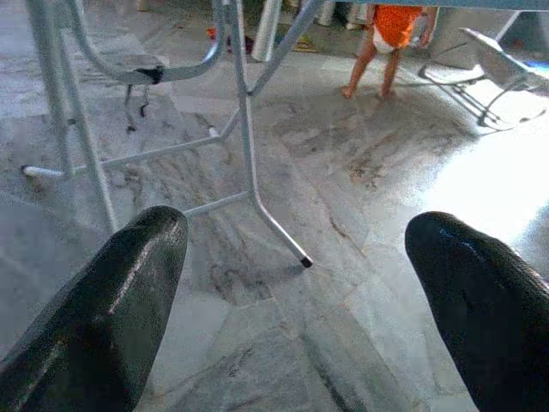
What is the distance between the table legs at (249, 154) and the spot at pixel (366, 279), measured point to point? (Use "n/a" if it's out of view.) Approx. 46.8 cm
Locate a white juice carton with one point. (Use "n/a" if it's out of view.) n/a
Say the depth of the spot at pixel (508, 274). Approx. 6.6 cm
